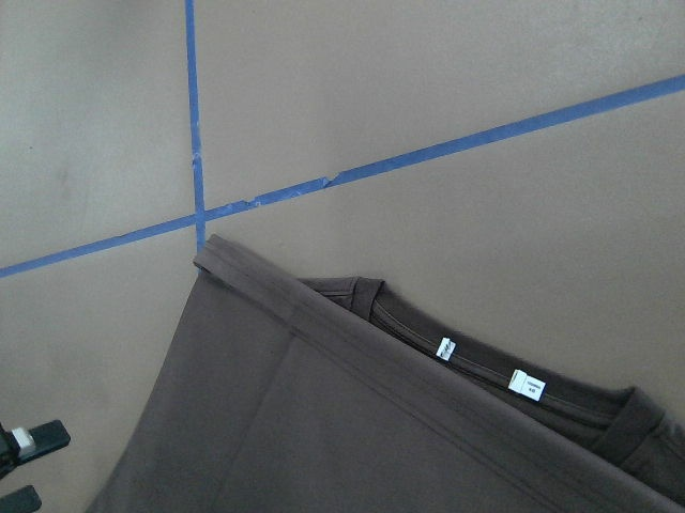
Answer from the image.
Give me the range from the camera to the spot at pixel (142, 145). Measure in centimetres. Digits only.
48.9

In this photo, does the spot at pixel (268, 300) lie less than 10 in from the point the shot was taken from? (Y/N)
N

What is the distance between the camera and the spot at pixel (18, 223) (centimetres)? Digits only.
54.5

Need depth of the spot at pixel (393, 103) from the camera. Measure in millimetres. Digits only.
385

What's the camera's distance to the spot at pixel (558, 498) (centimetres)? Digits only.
29.2

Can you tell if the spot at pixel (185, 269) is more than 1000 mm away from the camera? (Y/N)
N

